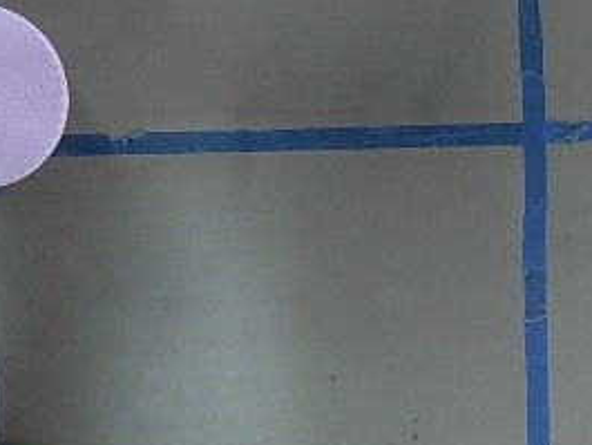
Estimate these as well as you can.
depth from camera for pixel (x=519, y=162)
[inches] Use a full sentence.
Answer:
From the viewpoint of this photo, pixel (x=519, y=162) is 18.0 in away.
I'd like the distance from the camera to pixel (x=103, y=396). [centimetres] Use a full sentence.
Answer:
From the lens, pixel (x=103, y=396) is about 50.1 cm away.
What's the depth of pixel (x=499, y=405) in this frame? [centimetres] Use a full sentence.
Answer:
Pixel (x=499, y=405) has a depth from the camera of 47.5 cm.
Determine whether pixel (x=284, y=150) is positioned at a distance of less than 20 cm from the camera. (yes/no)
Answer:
no
